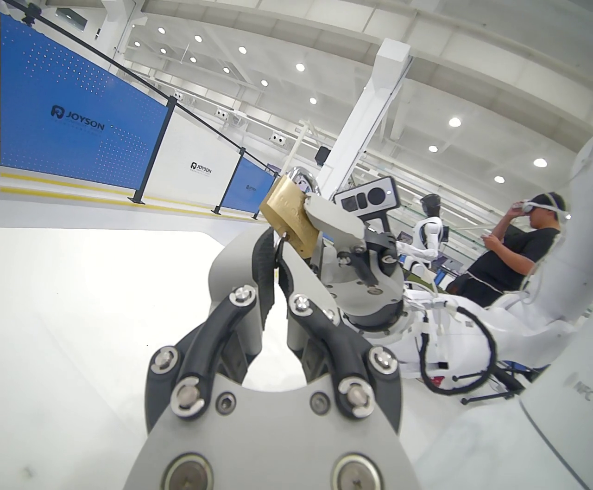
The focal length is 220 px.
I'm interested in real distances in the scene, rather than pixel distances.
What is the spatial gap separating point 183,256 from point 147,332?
0.275 meters

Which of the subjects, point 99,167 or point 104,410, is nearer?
point 104,410

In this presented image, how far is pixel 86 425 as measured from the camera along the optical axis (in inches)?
7.29

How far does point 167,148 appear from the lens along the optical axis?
7.915ft

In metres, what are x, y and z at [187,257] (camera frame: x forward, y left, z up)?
(0.575, 0.242, -0.025)

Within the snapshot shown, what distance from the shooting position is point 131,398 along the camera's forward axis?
228mm

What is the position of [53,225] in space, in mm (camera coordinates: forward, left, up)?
(1342, 1465, 146)

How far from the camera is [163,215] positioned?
2.436m

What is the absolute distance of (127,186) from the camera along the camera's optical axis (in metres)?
2.256

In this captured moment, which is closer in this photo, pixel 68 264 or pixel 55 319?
pixel 55 319

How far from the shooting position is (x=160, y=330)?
1.095 feet

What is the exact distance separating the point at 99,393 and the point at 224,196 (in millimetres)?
3685

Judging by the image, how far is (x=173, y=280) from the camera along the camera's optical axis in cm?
46.3

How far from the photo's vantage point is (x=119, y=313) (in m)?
0.320

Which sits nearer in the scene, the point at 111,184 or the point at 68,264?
the point at 68,264

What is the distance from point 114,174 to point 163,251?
2161 millimetres

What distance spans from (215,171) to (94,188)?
155.3cm
